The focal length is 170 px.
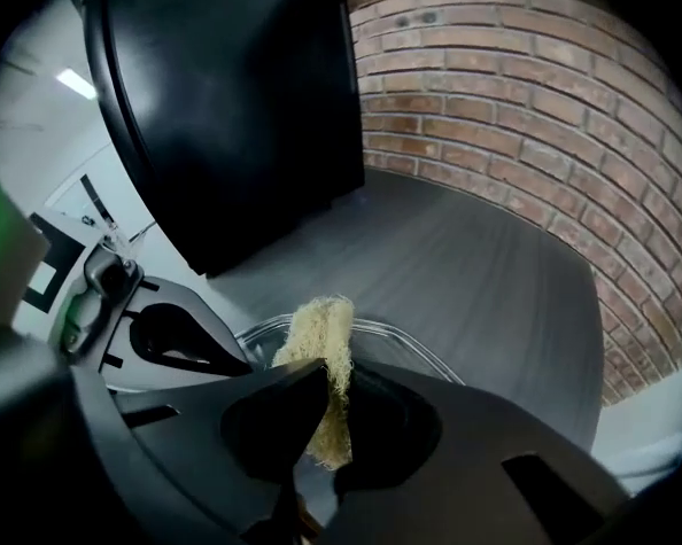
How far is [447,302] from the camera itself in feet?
0.599

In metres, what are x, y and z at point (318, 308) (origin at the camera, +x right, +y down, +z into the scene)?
(-0.017, 0.027, 0.127)

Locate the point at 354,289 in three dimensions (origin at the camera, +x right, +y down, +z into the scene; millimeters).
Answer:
(16, 21, 209)

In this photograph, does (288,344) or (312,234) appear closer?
(288,344)

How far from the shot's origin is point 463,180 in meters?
0.361

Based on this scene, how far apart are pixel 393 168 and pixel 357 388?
0.587 metres

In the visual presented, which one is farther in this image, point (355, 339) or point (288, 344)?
point (355, 339)

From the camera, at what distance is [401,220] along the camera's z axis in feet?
0.991

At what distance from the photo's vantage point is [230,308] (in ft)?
0.669

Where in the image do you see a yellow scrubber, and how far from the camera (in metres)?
(320, 337), 0.115 metres

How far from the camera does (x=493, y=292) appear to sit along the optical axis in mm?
182

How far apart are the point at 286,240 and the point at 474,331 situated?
0.300 metres

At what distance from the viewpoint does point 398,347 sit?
155mm

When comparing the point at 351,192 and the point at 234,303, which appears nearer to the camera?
the point at 234,303

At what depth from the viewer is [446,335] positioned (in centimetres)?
15.7

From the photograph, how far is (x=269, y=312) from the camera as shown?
0.196 m

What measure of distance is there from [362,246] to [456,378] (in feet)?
0.672

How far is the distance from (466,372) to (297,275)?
0.730 ft
